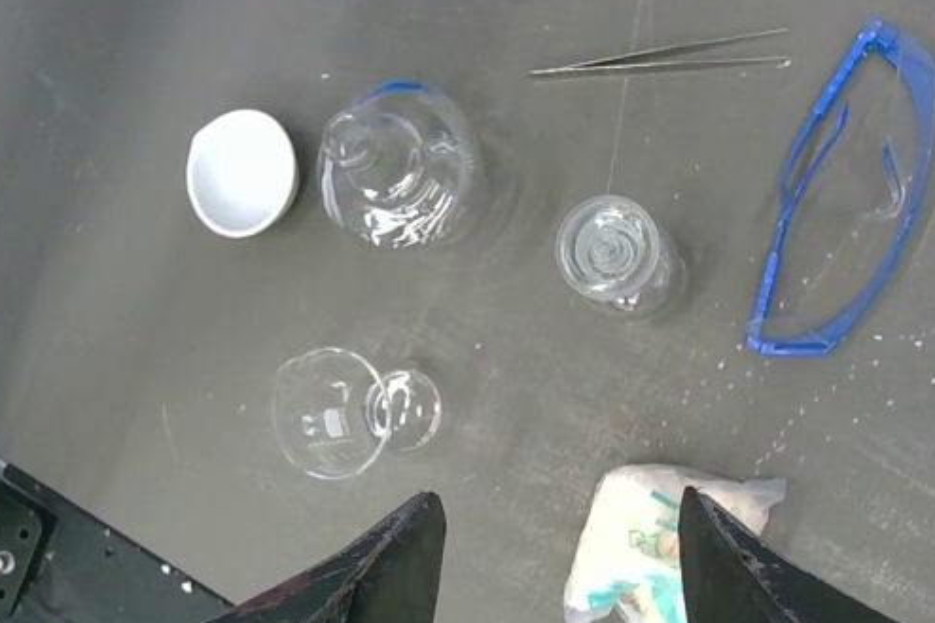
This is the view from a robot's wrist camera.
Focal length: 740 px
Question: Identify which of the white-and-teal packet at [665, 553] and the blue-rimmed goggles at [845, 195] is farther from the gripper's fingertips.
Answer: the blue-rimmed goggles

Question: Quick check: if the gripper pushes 620 mm straight ahead, do the fingertips go beyond the small white dome at [241, 173]? Reply YES or NO.
Answer: YES

Question: Does the small white dome at [241, 173] need to move down or up in the image so that it reaches the white-and-teal packet at [665, 553]?
Answer: down

Question: Direction check: does moving the white-and-teal packet at [665, 553] to the small white dome at [241, 173] mean going left or right in the image?
Answer: left

